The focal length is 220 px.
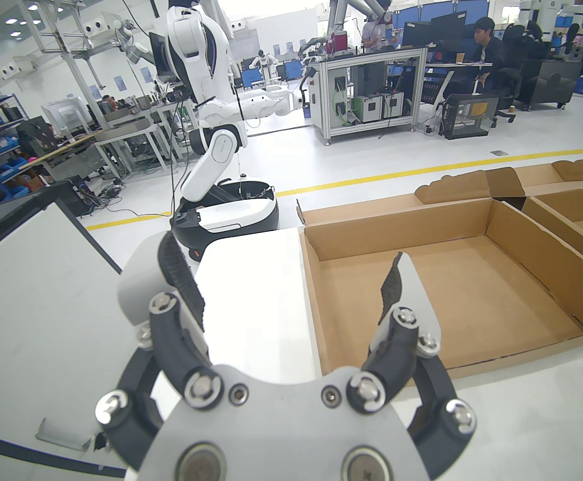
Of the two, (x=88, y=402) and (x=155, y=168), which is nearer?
(x=88, y=402)

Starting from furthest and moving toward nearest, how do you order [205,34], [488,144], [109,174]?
[109,174]
[488,144]
[205,34]

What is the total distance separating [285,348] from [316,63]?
3000 millimetres

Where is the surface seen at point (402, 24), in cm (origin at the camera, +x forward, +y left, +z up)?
(267.4, -158.2, 294.3)

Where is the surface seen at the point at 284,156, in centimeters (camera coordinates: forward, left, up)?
(278.0, -0.6, 110.7)

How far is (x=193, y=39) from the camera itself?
2.679 ft

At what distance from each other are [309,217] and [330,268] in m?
0.249

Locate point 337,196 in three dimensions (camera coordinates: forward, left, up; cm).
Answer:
(189.5, -46.0, 40.7)

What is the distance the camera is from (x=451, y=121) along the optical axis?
2.342m

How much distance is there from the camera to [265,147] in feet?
10.449

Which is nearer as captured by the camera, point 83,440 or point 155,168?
point 83,440

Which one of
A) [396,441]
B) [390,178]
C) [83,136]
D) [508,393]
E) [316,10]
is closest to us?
[396,441]

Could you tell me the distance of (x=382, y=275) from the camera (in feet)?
1.100

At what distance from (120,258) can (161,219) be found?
0.518 m

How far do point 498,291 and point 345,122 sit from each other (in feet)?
9.909

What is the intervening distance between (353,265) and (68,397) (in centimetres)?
53.1

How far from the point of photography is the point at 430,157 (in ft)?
7.072

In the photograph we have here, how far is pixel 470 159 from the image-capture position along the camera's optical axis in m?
2.009

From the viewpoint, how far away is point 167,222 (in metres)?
2.055

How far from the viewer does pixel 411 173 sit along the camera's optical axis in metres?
1.973

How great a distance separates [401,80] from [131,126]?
368.7 centimetres

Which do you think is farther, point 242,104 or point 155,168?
point 155,168

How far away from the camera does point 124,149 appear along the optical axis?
10.855 ft
